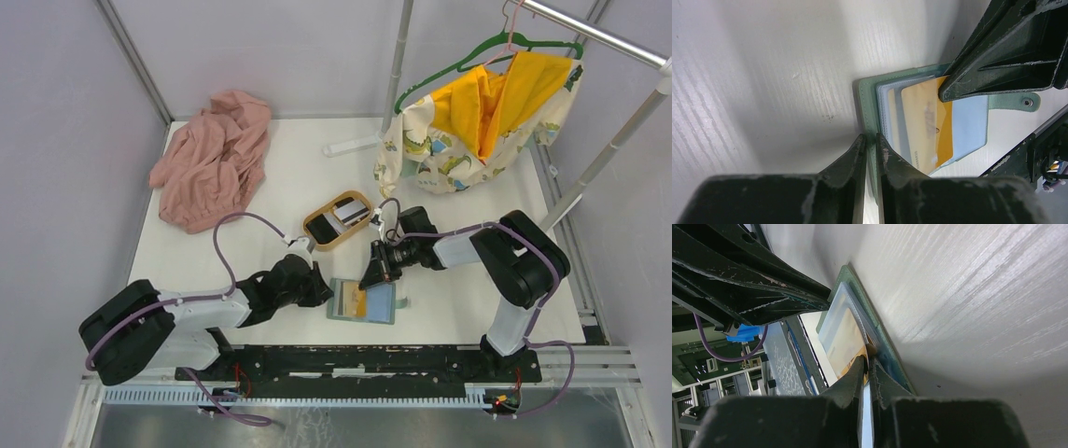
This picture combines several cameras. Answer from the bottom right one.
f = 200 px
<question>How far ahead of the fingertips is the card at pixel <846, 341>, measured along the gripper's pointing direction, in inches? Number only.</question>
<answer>1.0</answer>
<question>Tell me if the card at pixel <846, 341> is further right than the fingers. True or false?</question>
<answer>false</answer>
